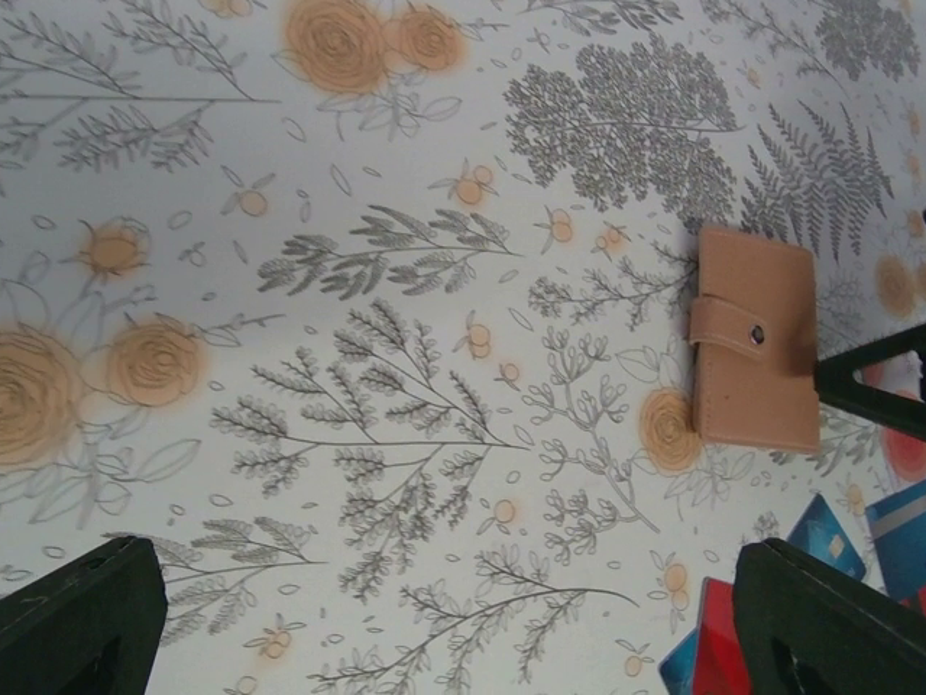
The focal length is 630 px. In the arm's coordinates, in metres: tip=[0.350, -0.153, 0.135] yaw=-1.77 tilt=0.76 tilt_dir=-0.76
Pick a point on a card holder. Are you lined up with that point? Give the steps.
Card holder: pixel (753, 307)
Going straight down, the gripper lands at: (278, 516)
Error right in the picture ≈ 0.221 m
Error up in the picture ≈ 0.089 m
Picture right, in the arm's axes = (cos(yaw), sin(yaw)) = (cos(-1.77), sin(-1.77)) = (-0.198, -0.980)
Picture up, in the arm's axes = (-sin(yaw), cos(yaw)) = (0.980, -0.198)
Move = error right × picture right + error up × picture up = 0.221 × (-0.198, -0.980) + 0.089 × (0.980, -0.198) = (0.043, -0.234) m
Target = tip + move = (0.350, -0.153) + (0.043, -0.234) = (0.393, -0.387) m
Length of the move = √(0.043² + (-0.234)²) = 0.238 m
Lined up (within 0.02 m)? 0.238 ≥ 0.02, so no
